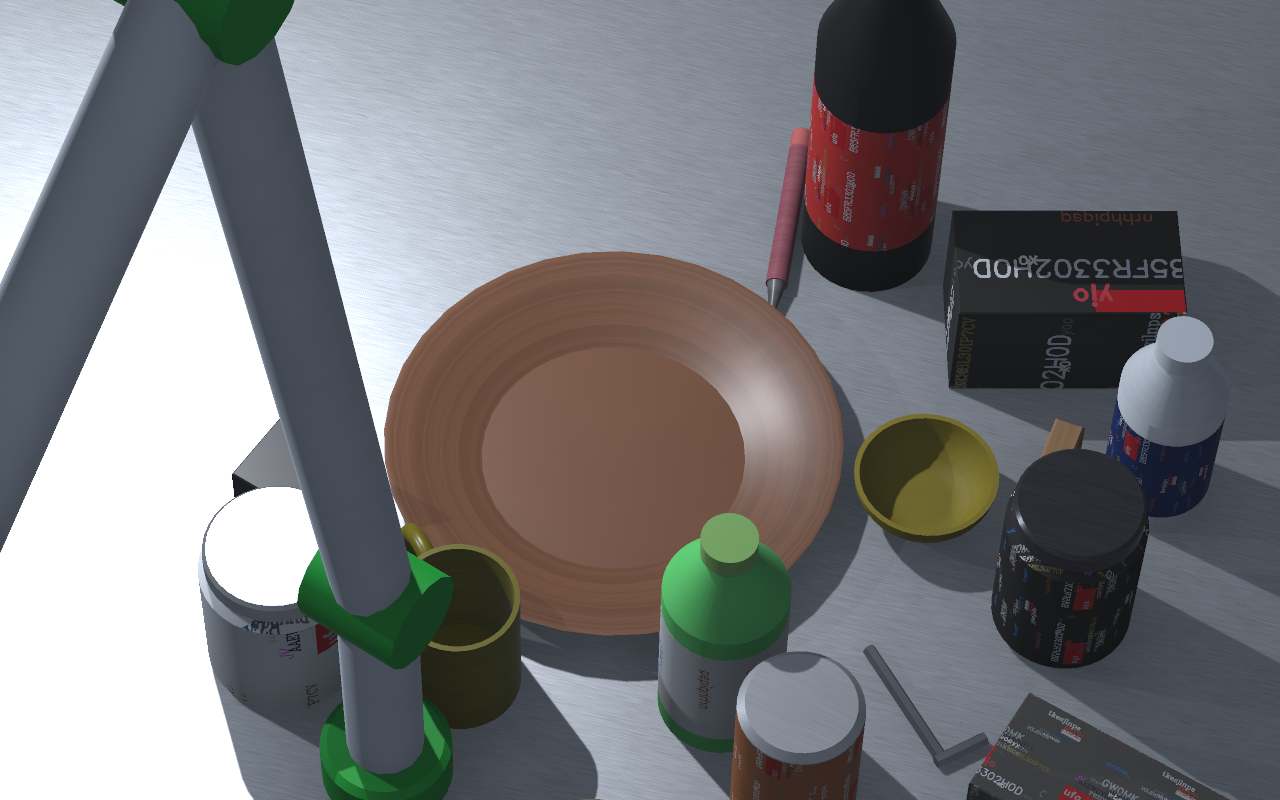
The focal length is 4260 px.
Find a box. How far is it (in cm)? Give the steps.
Pixel: (1057, 295)
Edge pixels: (944, 300), (1185, 300)
Apparent size = 1185 - 944 = 241 px
Actual size: about 13.5 cm
Depth = focal length * actual size / apparent size = 4260 * 13.5 / 241 = 238.6 cm
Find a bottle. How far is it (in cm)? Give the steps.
Pixel: (718, 628)
Edge pixels: (660, 627), (787, 638)
Apparent size = sqrt((787 - 660)^2 + (638 - 627)^2) = 127 px
Actual size: about 6.6 cm
Depth = focal length * actual size / apparent size = 4260 * 6.6 / 127 = 221.4 cm
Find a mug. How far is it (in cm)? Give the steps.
Pixel: (471, 634)
Edge pixels: (458, 544), (481, 724)
Apparent size = sqrt((481 - 458)^2 + (724 - 544)^2) = 181 px
Actual size: about 10.1 cm
Depth = focal length * actual size / apparent size = 4260 * 10.1 / 181 = 237.7 cm
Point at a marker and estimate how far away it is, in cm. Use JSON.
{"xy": [788, 216], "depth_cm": 247.0}
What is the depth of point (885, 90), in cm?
230.2
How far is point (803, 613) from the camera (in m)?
2.336
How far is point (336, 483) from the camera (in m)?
1.968
